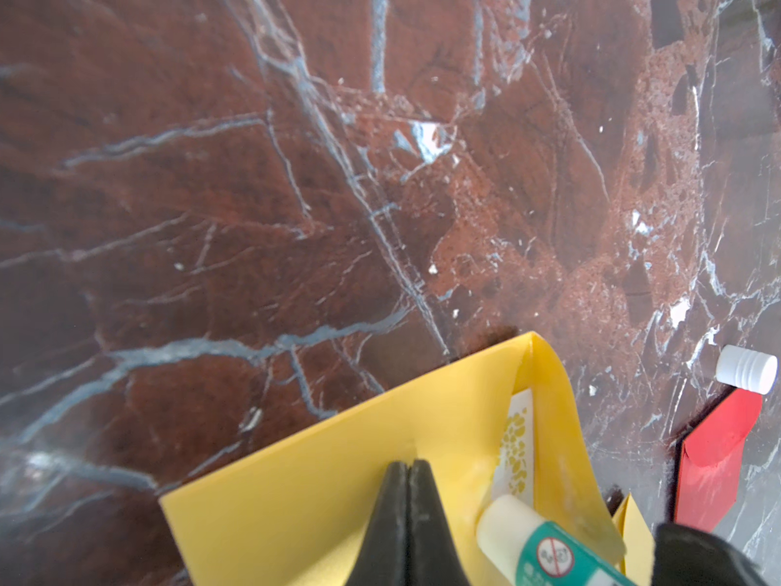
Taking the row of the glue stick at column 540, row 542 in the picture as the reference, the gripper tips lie above it.
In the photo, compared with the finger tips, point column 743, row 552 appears lower.
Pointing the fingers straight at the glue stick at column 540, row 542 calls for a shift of 4.0 cm to the right and 2.1 cm down.
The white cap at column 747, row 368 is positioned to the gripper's right.
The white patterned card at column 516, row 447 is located 4.8 cm from the end effector's fingertips.
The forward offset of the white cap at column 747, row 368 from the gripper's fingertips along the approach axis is 9.8 cm.
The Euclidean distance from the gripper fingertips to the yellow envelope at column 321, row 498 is 2.4 cm.
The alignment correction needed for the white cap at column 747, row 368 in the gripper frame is 20.9 cm to the right and 4.2 cm down.
